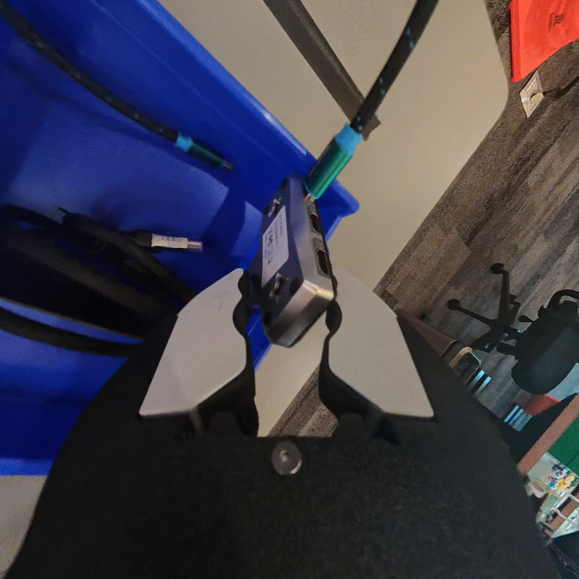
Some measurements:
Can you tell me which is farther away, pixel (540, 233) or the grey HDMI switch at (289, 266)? pixel (540, 233)
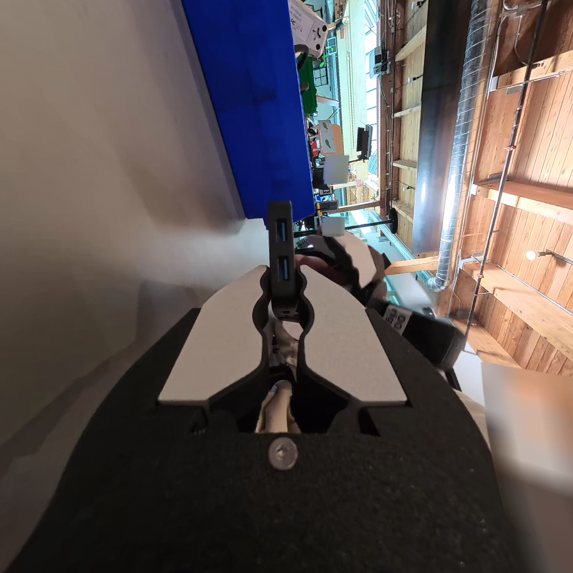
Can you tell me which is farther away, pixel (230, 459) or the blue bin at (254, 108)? blue bin at (254, 108)
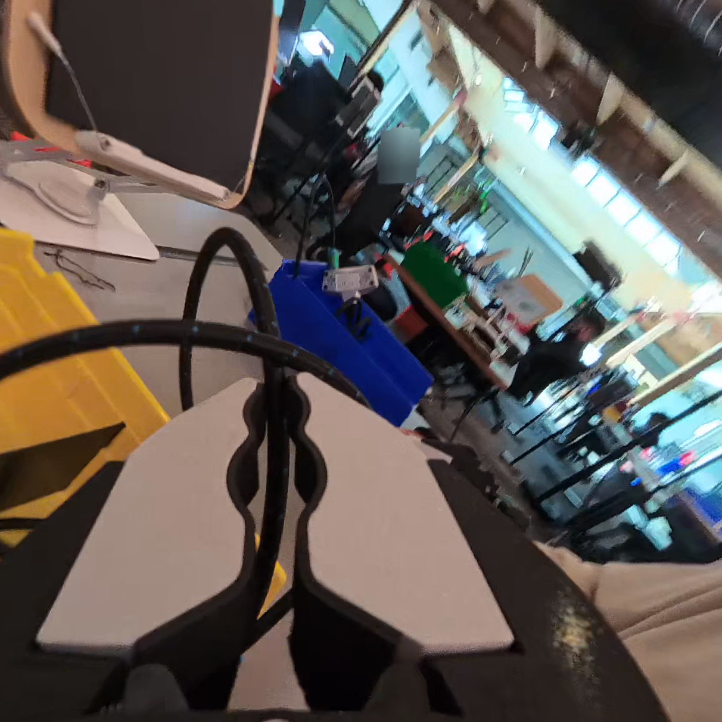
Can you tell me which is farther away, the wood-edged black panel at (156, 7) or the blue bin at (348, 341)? blue bin
